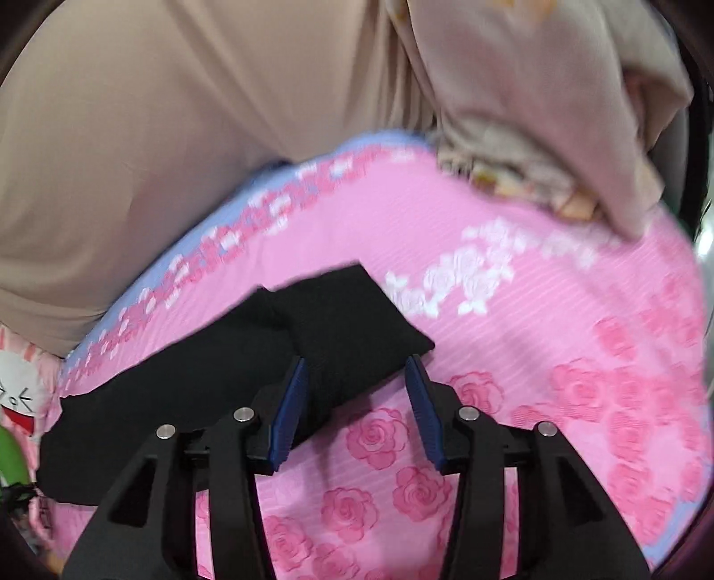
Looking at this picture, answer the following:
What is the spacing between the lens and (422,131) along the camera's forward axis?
382 millimetres

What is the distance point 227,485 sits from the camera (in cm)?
4.7

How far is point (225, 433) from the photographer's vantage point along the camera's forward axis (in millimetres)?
65

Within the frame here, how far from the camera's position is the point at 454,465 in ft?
0.20

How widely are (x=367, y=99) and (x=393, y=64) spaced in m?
0.08

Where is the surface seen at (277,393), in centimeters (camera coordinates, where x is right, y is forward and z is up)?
(-2.7, 9.0, -3.6)

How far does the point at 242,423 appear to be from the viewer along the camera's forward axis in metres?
0.07

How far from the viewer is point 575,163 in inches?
8.88

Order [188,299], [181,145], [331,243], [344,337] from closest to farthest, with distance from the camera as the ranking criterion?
1. [344,337]
2. [331,243]
3. [188,299]
4. [181,145]

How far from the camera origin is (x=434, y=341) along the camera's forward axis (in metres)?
0.15

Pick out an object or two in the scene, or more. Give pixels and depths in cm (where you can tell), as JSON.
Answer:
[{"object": "pants", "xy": [268, 357]}, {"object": "beige blanket", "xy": [179, 112], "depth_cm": 29.9}]

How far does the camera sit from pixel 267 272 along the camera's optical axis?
25.9 cm

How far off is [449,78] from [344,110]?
0.19 m

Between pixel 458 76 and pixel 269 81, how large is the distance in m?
0.28

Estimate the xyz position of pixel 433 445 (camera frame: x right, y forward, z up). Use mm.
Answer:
(23, 70, -46)

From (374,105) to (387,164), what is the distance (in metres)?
0.18

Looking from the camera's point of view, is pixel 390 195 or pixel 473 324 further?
pixel 390 195

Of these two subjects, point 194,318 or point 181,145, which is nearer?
point 194,318
